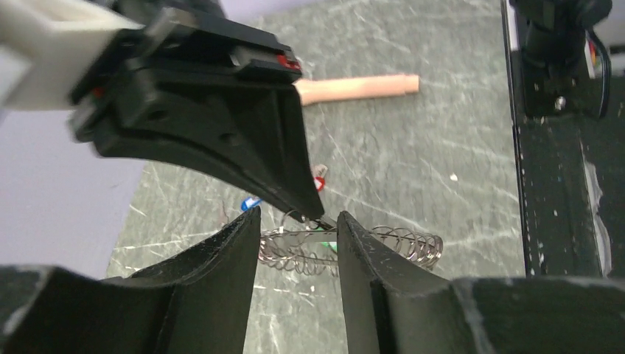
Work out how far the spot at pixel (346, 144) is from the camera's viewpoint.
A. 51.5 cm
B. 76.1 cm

A

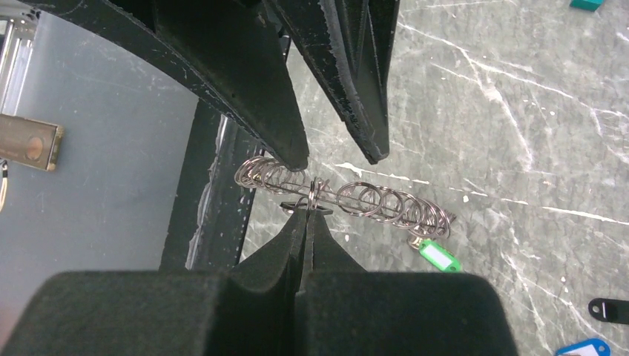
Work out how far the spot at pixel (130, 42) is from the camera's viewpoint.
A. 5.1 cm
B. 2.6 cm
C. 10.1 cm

C

